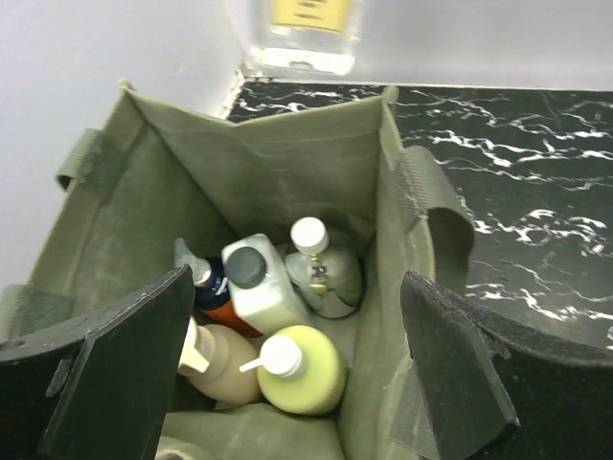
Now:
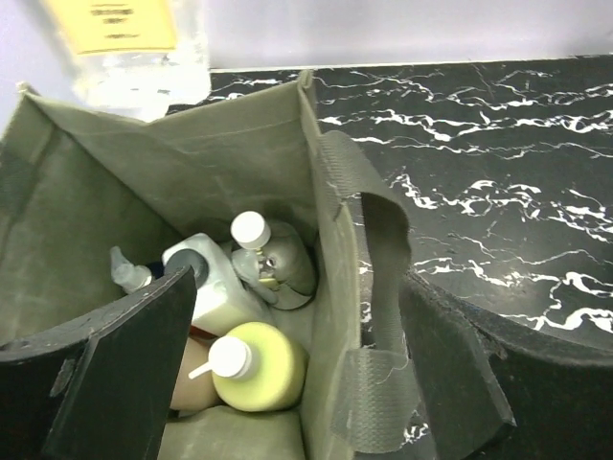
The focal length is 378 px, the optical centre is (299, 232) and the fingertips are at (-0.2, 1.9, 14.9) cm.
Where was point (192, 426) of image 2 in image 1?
[236, 419]
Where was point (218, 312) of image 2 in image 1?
[270, 312]
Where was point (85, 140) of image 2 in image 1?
[170, 136]
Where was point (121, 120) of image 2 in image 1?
[209, 119]
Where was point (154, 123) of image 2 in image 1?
[241, 125]
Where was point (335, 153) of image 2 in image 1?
[417, 168]
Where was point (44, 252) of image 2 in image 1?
[122, 236]
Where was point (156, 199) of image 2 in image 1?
[221, 197]
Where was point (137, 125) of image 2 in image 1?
[224, 125]
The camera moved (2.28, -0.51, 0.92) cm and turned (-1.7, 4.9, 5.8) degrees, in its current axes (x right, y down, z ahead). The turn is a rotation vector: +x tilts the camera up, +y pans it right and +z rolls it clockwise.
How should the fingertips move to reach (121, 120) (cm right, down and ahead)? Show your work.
Same point in image 1: (209, 119)
Lens distortion: small
Corrected for the turn = (209, 119) rotated by (1.7, -4.9, -5.8) degrees = (161, 115)
Disparity in x = 161 - 121 = 40 px
Pixels from centre = 161 - 299 = -138 px
Depth = (focal length × move right - pixels from centre × move ahead) / disparity = (378 × 2.28 - (-138) × 0.92) / 40 = (861.84 - (-126.96)) / 40 = 988.8 / 40 = 24.7 cm
Right of the camera ≈ -11.8 cm
Down from the camera ≈ -7.4 cm
From the fingertips = (right, down, depth) - fingertips = (-11.8, -7.4, 24.7) - (-0.2, 1.9, 14.9) = (-11.6, -9.3, 9.8) cm
Would the fingertips close on that exact spot? no
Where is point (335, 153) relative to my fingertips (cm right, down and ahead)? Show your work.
Same point in image 1: (417, 168)
Lens distortion: small
Corrected for the turn = (417, 168) rotated by (1.7, -4.9, -5.8) degrees = (376, 148)
Disparity in x = 376 - 335 = 41 px
Pixels from centre = 376 - 299 = 77 px
Depth = (focal length × move right - pixels from centre × move ahead) / disparity = (378 × 2.28 - 77 × 0.92) / 41 = (861.84 - 70.84) / 41 = 791 / 41 = 19.3 cm
Right of the camera = (x - centre x) × depth / focal length = (335 - 299) × 19.3 / 378 = 1.8 cm
Down from the camera = (y - centre y) × depth / focal length = (153 - 232) × 19.3 / 378 = -4.0 cm
From the fingertips = (right, down, depth) - fingertips = (1.8, -4.0, 19.3) - (-0.2, 1.9, 14.9) = (2.0, -5.9, 4.4) cm
Would the fingertips close on that exact spot? no
